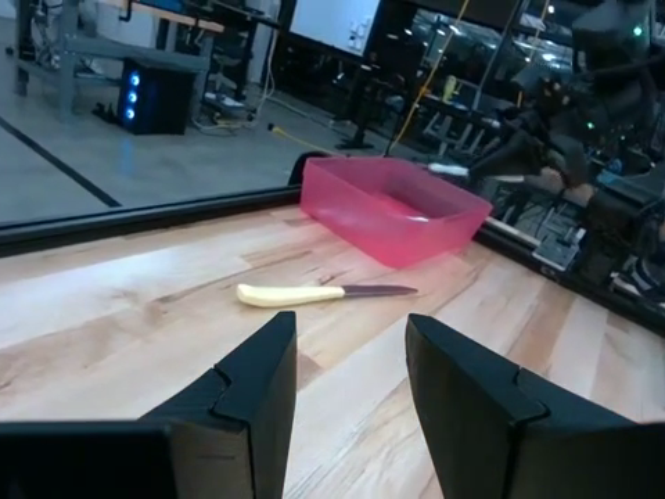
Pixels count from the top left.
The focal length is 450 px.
Estimate how far from the lens pixel (356, 337) is. (in cm) Answer in a sentence. -> In this image, the depth of pixel (356, 337) is roughly 38.7 cm.
Estimate how far from the lens pixel (363, 409) is. (in cm) Answer in a sentence. -> In this image, the depth of pixel (363, 409) is roughly 31.2 cm.
Estimate how far from the lens pixel (2, 104) is. (in cm) Answer in a sentence. -> In this image, the depth of pixel (2, 104) is roughly 276.5 cm.
Estimate how far from the lens pixel (225, 58) is. (in cm) Answer in a sentence. -> In this image, the depth of pixel (225, 58) is roughly 403.2 cm.
